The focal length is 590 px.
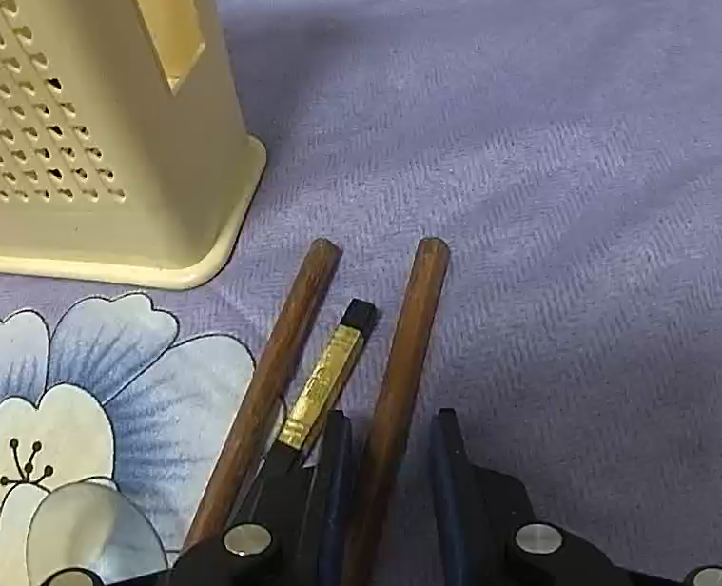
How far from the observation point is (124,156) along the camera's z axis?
0.127 meters

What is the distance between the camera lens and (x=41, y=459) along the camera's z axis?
0.453 feet

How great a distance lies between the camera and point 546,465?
11.7 cm

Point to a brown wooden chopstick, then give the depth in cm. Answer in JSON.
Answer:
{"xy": [399, 386], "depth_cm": 13.2}

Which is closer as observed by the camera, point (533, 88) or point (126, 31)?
point (126, 31)

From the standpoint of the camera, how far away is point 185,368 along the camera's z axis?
0.149 metres

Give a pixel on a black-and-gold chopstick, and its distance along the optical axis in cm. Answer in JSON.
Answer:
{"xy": [327, 377], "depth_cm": 13.7}

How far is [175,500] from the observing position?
0.421 feet

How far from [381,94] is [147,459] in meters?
0.142

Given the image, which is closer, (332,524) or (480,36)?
(332,524)

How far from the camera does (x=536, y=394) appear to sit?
126 millimetres

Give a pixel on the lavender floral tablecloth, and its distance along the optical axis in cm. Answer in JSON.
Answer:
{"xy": [627, 120], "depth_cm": 16.7}

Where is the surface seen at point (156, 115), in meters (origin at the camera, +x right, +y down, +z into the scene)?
(-0.049, -0.042, 0.128)

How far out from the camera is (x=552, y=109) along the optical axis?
0.177 meters

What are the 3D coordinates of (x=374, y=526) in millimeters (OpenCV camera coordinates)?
(2, 49, 117)

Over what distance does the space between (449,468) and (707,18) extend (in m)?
0.212

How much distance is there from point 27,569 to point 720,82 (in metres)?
0.263

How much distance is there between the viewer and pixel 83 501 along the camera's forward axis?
13.0cm

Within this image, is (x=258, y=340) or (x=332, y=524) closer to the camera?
(x=332, y=524)

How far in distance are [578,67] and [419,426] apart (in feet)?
0.459
